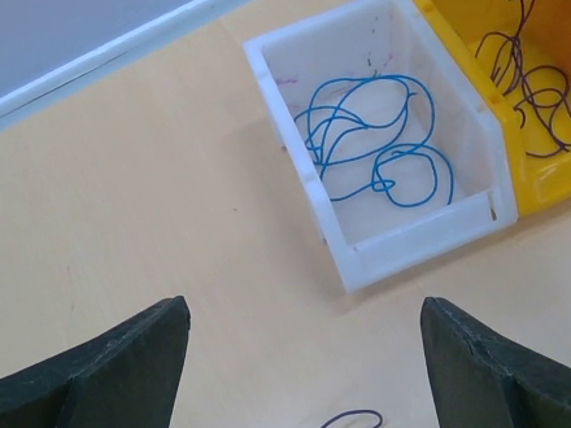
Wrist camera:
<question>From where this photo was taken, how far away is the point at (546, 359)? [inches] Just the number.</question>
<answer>3.6</answer>
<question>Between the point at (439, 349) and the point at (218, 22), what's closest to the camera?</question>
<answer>point at (439, 349)</answer>
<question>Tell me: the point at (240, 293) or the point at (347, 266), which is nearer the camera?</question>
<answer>point at (347, 266)</answer>
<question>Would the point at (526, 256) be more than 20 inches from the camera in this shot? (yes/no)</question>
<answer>no</answer>
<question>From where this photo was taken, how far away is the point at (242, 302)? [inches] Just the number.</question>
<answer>13.9</answer>
